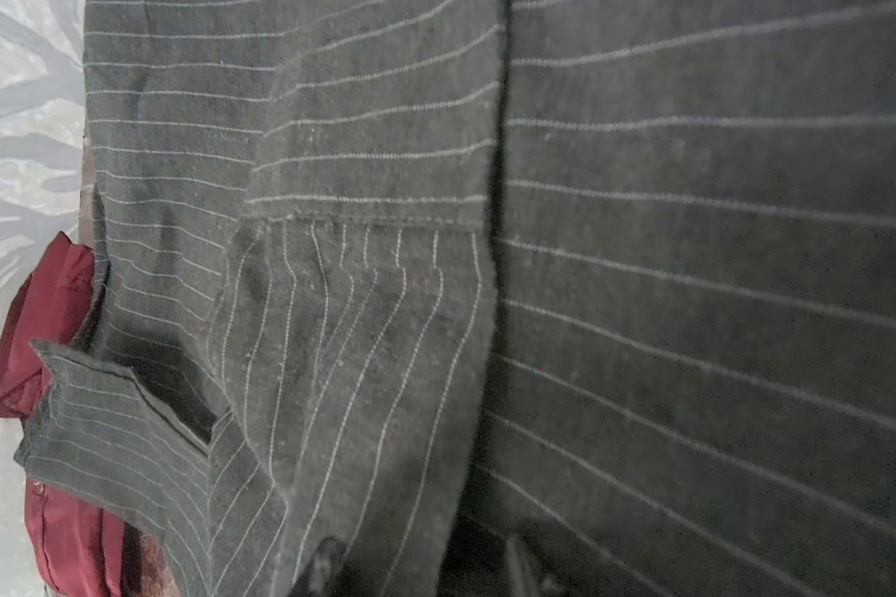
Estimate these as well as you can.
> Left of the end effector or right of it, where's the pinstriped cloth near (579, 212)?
Right
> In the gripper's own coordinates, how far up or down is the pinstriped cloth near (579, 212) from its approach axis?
0.07 m up
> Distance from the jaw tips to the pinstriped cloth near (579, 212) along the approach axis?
0.02 m
